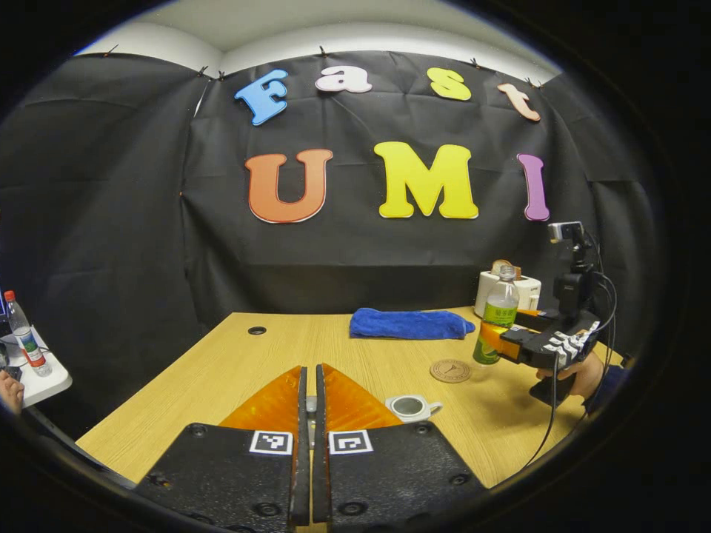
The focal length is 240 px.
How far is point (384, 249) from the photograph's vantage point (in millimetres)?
713

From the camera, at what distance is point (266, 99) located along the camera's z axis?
0.71 meters

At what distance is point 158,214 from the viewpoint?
57.0cm

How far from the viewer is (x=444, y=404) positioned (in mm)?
315

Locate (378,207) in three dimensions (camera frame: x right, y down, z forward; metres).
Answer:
(0.075, -0.205, 0.714)

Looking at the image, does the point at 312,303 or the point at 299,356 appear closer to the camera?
the point at 299,356

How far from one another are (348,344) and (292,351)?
5.29 inches

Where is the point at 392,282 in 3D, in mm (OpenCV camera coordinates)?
(114, 55, 723)

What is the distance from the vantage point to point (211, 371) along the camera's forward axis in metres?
0.36

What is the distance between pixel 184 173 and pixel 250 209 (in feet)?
1.15

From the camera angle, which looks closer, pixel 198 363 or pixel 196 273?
pixel 198 363

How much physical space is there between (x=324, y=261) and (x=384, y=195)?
0.30 meters

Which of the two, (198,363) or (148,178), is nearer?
(198,363)

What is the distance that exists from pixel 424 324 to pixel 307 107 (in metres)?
0.94

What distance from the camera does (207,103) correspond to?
0.68m

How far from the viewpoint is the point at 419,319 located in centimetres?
62.0

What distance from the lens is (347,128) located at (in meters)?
0.71

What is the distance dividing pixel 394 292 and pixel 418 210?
11.67 inches

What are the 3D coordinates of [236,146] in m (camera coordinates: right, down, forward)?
(-0.427, -0.534, 0.714)

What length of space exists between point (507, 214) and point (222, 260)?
3.387 ft

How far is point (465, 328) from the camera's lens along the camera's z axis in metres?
0.57
